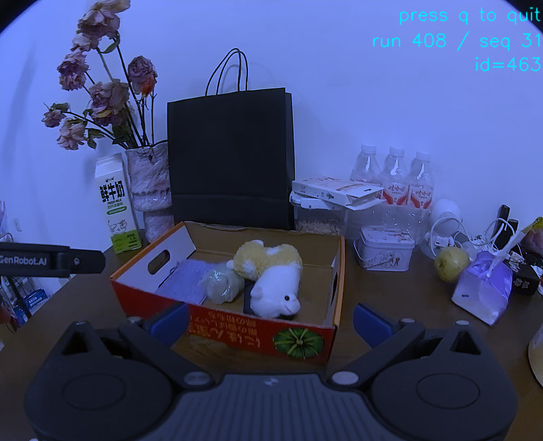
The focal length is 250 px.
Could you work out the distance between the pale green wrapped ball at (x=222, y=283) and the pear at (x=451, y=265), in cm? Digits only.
39.6
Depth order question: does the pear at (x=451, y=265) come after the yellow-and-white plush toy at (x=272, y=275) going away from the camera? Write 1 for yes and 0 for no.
1
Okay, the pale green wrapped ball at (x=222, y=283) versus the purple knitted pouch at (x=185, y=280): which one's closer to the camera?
pale green wrapped ball
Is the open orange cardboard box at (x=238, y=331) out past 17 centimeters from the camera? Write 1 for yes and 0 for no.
1
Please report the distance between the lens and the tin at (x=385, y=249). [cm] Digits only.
43.3
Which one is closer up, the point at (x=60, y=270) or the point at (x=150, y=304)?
point at (x=60, y=270)
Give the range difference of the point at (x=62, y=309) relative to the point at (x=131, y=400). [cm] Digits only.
30.0
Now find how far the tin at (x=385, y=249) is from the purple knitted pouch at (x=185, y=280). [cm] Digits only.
36.4
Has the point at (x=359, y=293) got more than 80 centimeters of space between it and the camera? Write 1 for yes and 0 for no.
0
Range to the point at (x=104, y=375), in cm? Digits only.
4.8
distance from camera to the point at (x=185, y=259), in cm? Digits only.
47.0
